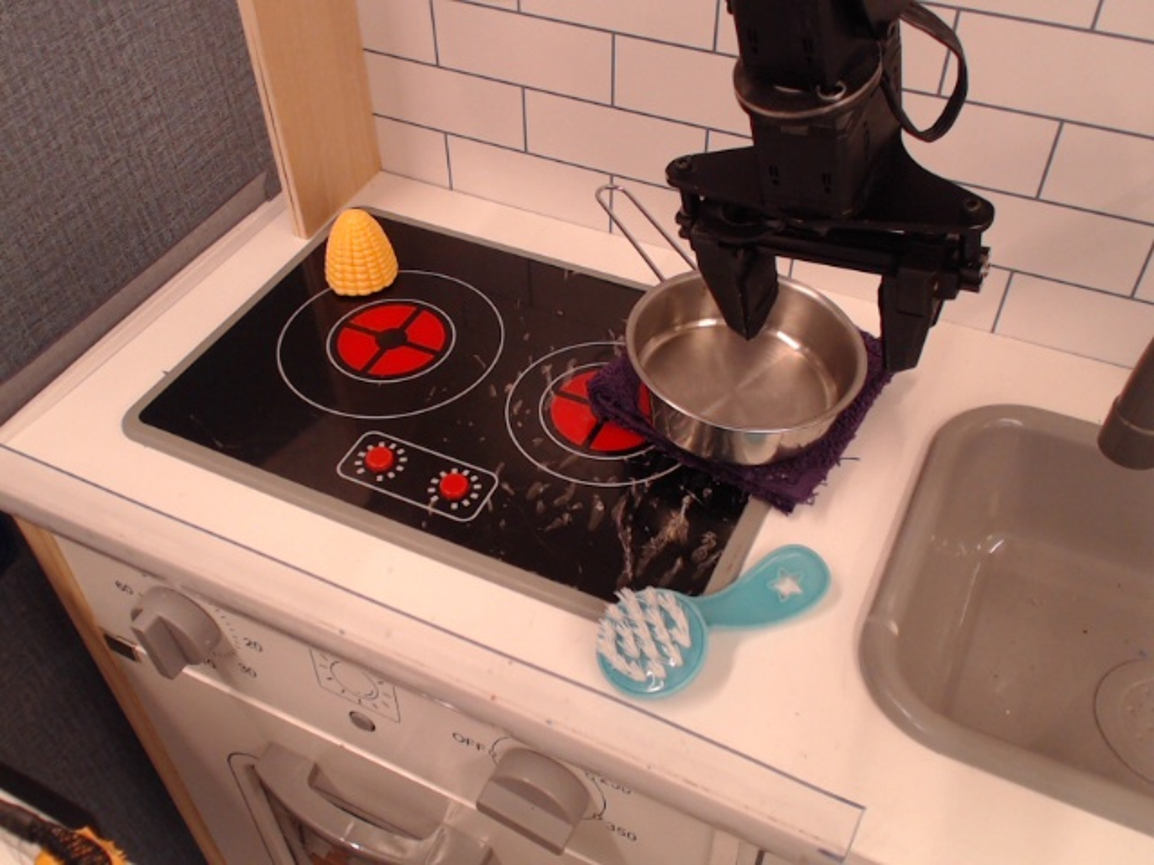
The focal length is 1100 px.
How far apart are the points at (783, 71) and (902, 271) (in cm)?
7.3
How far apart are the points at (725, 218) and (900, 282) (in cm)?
6.2
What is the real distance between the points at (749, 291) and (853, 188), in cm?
6.7
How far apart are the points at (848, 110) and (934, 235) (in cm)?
5.7
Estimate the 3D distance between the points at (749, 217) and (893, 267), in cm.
5.3
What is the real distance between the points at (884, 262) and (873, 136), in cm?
3.9
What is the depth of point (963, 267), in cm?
32.7
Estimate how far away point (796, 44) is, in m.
0.284
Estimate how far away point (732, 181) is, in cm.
34.8
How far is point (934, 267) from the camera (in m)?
0.325
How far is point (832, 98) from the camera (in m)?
0.291
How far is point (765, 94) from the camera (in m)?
0.299
